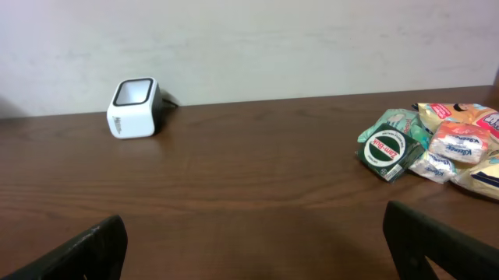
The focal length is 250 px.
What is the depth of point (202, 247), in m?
0.28
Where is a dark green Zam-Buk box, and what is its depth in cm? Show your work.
Position in the image: (391, 150)
Edges: (372, 135), (407, 167)
Span in the image = √((407 - 372)² + (167 - 135)²) = 47 px
Actual span ≈ 6.3 cm
Depth = focal length × actual span / span in the image = 250 × 6.3 / 47 = 33.5 cm
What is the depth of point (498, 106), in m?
0.50
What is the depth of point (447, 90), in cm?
58.3
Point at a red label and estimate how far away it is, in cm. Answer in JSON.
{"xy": [439, 108], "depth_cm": 37.6}
